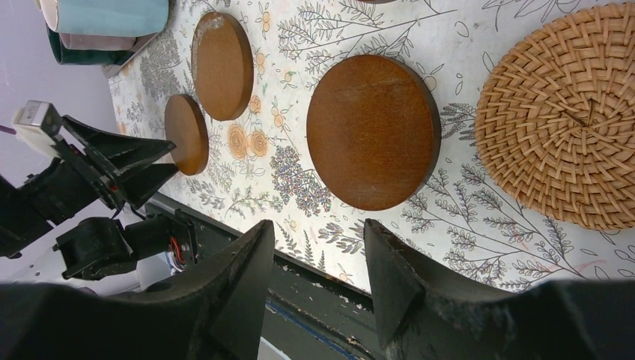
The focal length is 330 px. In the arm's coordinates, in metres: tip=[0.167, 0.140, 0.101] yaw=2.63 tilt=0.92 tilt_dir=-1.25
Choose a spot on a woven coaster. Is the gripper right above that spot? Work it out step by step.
Woven coaster: at (554, 134)
Where the gripper would land: (414, 182)
Gap right in the image ≈ 0.069 m
Gap up in the image ≈ 0.037 m
Image right, in the arm's axes = (cos(yaw), sin(yaw)) = (cos(2.63), sin(2.63)) = (-0.872, 0.490)
Image up, in the arm's axes = (-sin(yaw), cos(yaw)) = (-0.490, -0.872)
Move = gap right × image right + gap up × image up = 0.069 × (-0.872, 0.490) + 0.037 × (-0.490, -0.872) = (-0.078, 0.002) m
New position = tip + move = (0.167, 0.140) + (-0.078, 0.002) = (0.089, 0.142) m
Length of the move = √((-0.078)² + 0.002²) = 0.078 m
Lined up (within 0.02 m)? 0.078 ≥ 0.02, so no
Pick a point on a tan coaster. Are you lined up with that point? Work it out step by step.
Tan coaster: at (374, 131)
Where the gripper would land: (414, 182)
Gap right in the image ≈ -0.032 m
Gap up in the image ≈ 0.029 m
Image right, in the arm's axes = (cos(yaw), sin(yaw)) = (cos(2.63), sin(2.63)) = (-0.872, 0.490)
Image up, in the arm's axes = (-sin(yaw), cos(yaw)) = (-0.490, -0.872)
Move = gap right × image right + gap up × image up = -0.032 × (-0.872, 0.490) + 0.029 × (-0.490, -0.872) = (0.014, -0.041) m
New position = tip + move = (0.167, 0.140) + (0.014, -0.041) = (0.181, 0.099) m
Length of the move = √(0.014² + (-0.041)²) = 0.043 m
Lined up (within 0.02 m)? 0.043 ≥ 0.02, so no
